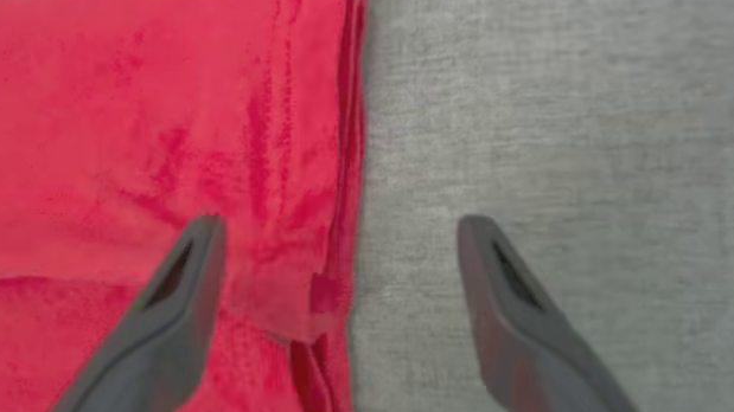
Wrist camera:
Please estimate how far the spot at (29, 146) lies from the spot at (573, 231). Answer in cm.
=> 15
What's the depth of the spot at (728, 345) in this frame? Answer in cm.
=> 14
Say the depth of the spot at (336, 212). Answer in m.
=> 0.14
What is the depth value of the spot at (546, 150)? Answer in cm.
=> 14
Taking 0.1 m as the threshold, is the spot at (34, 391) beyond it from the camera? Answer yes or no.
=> yes
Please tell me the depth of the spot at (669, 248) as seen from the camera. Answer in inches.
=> 5
